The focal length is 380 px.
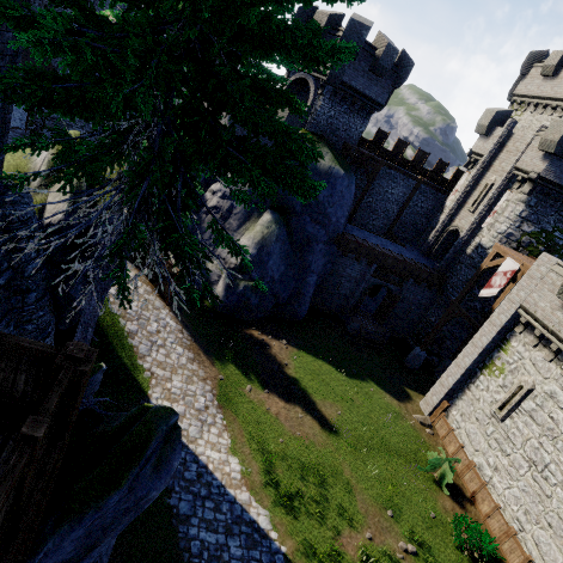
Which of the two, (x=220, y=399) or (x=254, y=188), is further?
(x=220, y=399)

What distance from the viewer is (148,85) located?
421cm

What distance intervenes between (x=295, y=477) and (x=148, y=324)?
8787mm

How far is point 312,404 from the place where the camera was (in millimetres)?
19352

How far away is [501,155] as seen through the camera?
27027 mm

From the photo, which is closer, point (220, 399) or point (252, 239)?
point (220, 399)

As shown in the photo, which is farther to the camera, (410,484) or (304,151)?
(410,484)

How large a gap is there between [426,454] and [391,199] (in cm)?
1957

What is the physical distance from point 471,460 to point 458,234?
17373 mm

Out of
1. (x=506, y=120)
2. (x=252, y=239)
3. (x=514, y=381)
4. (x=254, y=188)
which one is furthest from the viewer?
(x=506, y=120)

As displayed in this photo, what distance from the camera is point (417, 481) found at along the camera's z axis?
60.5ft

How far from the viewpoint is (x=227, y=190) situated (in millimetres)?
23003

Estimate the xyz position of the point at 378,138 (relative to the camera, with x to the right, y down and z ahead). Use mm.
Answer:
(7669, -11535, 30090)

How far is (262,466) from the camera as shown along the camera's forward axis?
15204 mm

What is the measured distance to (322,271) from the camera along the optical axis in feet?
84.2

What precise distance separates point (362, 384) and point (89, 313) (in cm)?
1870

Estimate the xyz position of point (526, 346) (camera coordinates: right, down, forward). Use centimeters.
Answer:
(1167, 300, 1901)

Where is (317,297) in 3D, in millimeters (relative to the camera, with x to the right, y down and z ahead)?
(2492, 1002, 27488)

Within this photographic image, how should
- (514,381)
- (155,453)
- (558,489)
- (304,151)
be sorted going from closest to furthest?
(304,151)
(155,453)
(558,489)
(514,381)

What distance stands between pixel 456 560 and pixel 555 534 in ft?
12.7

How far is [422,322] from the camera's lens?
29355 millimetres

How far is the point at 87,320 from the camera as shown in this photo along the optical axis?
654 cm

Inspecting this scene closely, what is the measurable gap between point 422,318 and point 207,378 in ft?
61.1
